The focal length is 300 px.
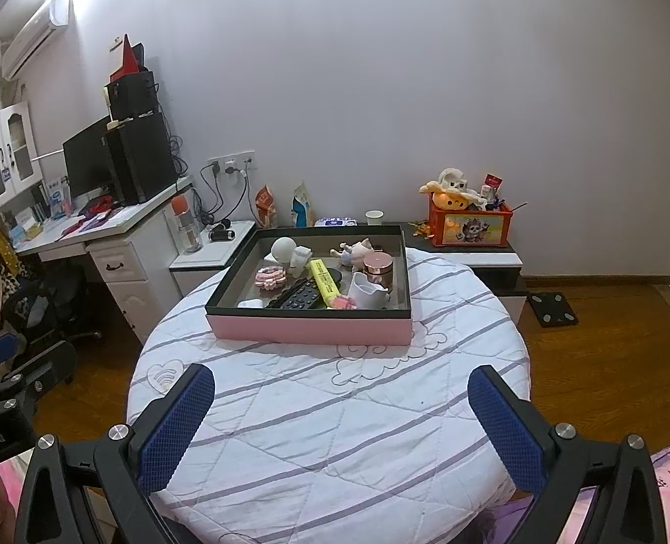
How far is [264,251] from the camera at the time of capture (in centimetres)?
59.8

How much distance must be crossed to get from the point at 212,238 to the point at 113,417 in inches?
40.01

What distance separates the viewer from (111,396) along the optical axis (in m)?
1.145

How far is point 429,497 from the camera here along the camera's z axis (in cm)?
21.3

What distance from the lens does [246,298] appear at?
0.494 m

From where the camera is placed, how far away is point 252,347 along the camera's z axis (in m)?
0.405

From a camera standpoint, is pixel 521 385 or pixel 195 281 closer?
pixel 521 385

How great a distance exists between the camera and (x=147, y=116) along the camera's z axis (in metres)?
1.023

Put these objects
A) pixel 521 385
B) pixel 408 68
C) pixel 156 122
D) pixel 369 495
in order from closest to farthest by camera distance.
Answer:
pixel 369 495, pixel 521 385, pixel 408 68, pixel 156 122

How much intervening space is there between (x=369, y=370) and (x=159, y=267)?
44.38 inches

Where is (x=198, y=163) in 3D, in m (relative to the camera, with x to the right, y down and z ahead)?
(-0.679, -0.545, 1.337)

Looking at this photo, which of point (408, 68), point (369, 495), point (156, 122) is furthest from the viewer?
point (156, 122)

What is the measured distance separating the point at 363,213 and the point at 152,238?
0.952m

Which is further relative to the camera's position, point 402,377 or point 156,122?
point 156,122

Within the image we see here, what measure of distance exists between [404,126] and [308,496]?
1280 millimetres

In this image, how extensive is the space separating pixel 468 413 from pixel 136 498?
32.3 cm

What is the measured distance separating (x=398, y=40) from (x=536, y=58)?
62.8 cm

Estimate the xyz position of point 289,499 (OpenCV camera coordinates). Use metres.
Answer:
(-0.044, 0.214, 0.226)

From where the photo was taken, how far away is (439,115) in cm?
110.3

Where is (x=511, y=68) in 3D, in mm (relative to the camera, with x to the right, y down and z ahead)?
(745, -883, 914)

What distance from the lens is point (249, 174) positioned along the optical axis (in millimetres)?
1350

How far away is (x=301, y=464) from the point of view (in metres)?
0.258

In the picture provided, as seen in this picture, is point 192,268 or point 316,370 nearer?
point 316,370
